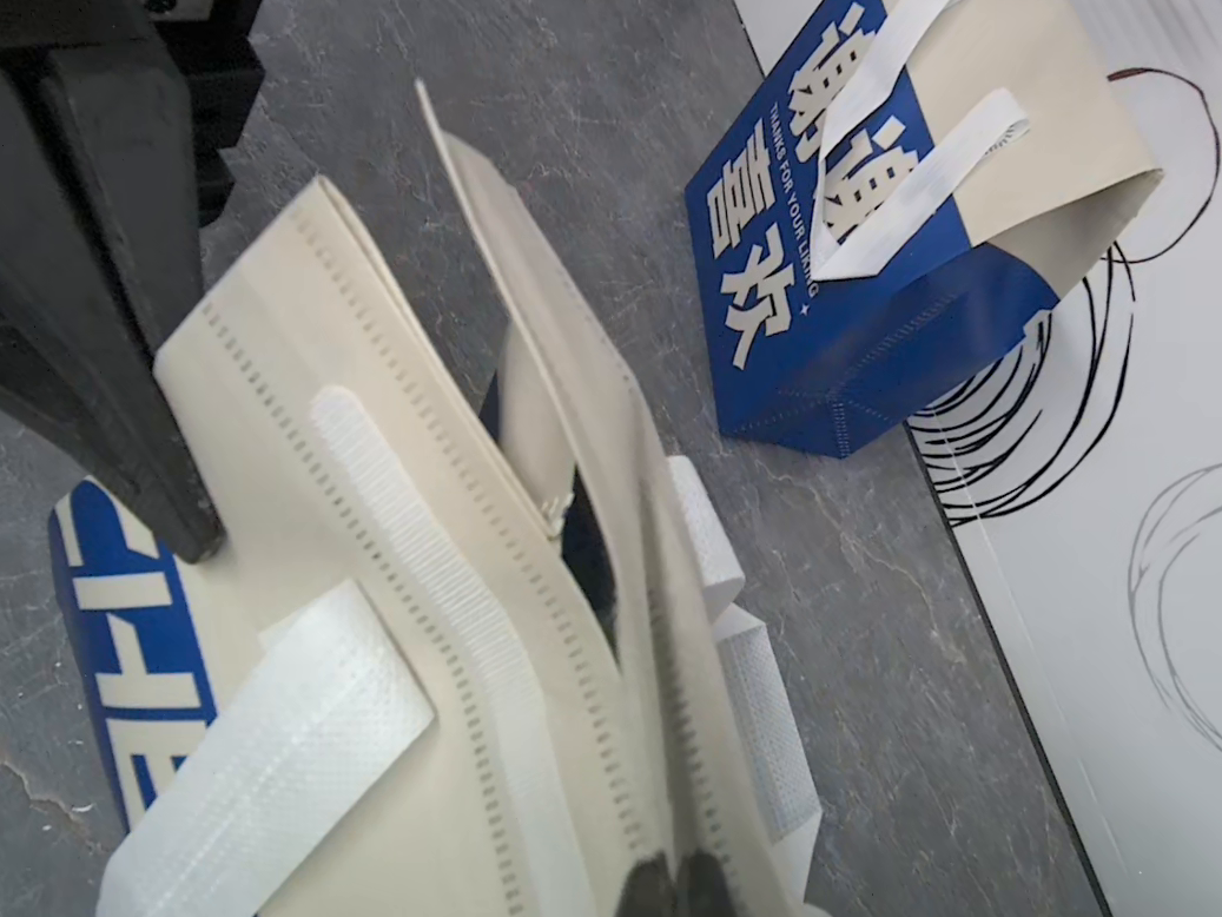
To pick up the bag near x=879, y=272, how wide is it across in m? 0.252 m.
For this image, determine the depth of the bag near x=879, y=272. Measure in m. 0.406 m.
